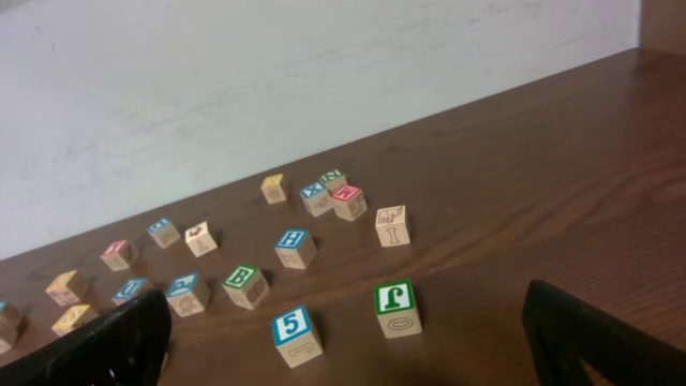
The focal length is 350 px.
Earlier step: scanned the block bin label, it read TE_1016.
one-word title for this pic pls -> Blocks
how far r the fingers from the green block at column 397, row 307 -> 7.1 inches
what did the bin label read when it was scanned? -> TE_1016
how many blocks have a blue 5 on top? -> just one
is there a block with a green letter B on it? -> yes, there is
